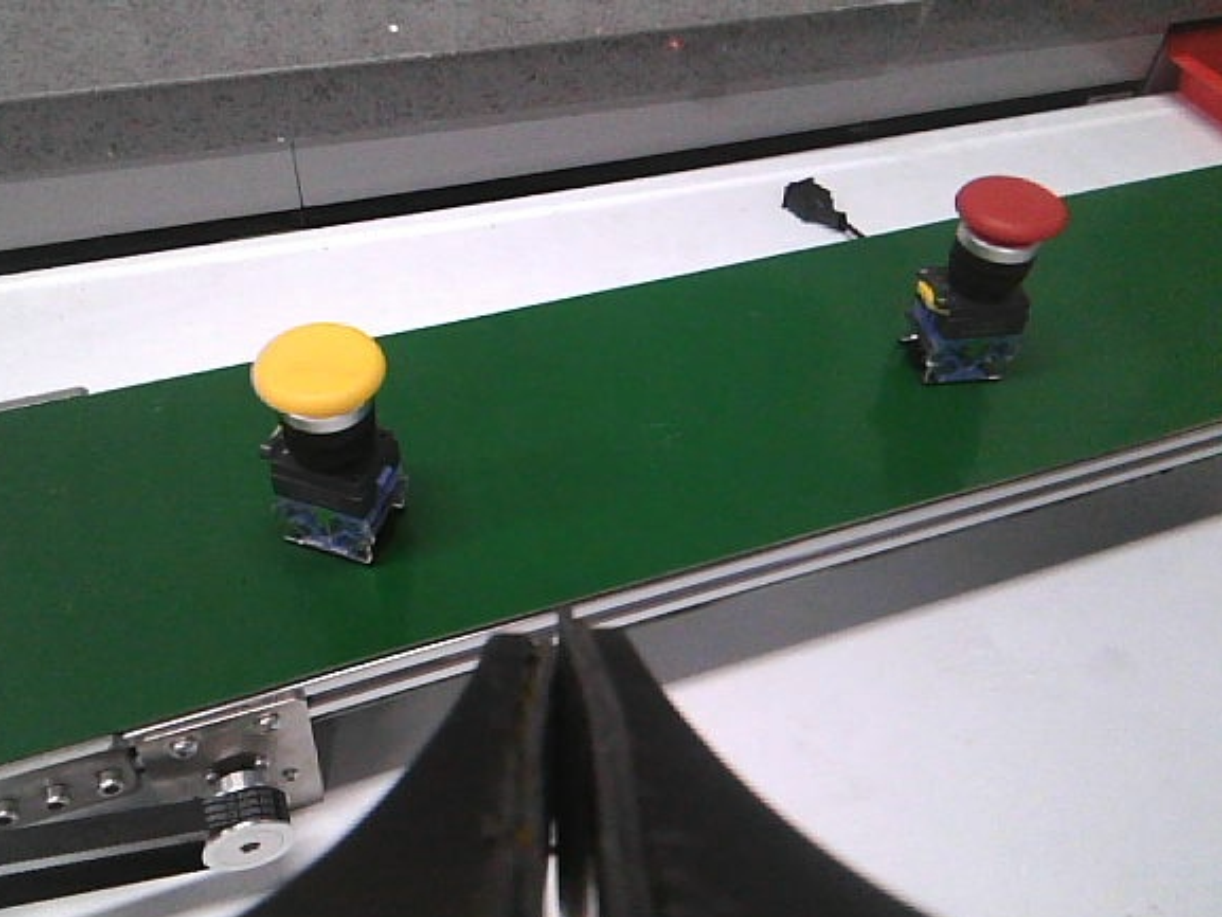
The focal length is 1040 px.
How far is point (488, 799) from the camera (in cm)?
8.1
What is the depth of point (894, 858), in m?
0.353
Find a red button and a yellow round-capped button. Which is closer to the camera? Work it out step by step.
Red button: at (1007, 210), depth: about 36.2 cm
Yellow round-capped button: at (320, 369), depth: about 29.4 cm
Comparison: 29.4 < 36.2
Closer to the camera: yellow round-capped button
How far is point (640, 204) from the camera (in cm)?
61.6
